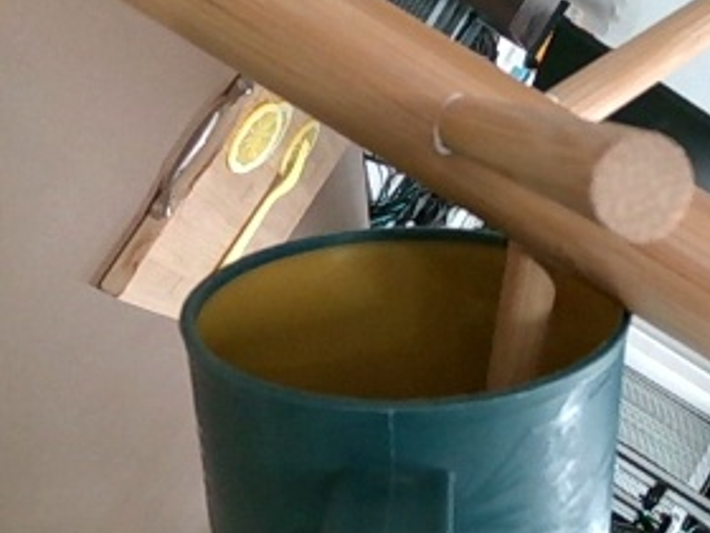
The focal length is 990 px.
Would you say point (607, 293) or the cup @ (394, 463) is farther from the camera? Point (607, 293)
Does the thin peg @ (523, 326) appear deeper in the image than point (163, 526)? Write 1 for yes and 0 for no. 0
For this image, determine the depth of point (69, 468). 87.2cm
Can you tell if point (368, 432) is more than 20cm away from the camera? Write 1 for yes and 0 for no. 0
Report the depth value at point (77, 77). 51.5cm
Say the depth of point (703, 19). 18.5cm
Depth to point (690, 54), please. 18.5cm
